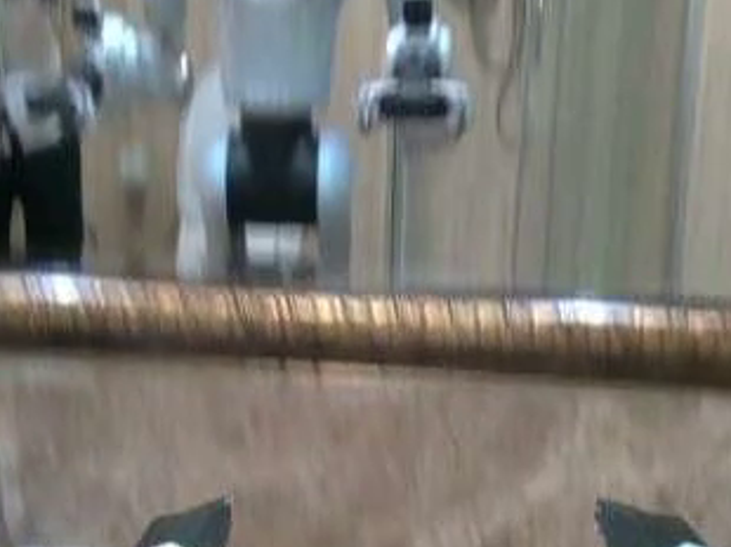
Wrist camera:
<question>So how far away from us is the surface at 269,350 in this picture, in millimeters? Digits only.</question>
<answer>554</answer>
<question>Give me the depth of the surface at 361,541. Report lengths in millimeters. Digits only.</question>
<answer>577</answer>
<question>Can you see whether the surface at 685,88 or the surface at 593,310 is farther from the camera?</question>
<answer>surface at 685,88</answer>
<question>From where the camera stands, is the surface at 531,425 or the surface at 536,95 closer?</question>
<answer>surface at 531,425</answer>
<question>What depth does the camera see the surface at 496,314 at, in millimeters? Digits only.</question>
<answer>538</answer>
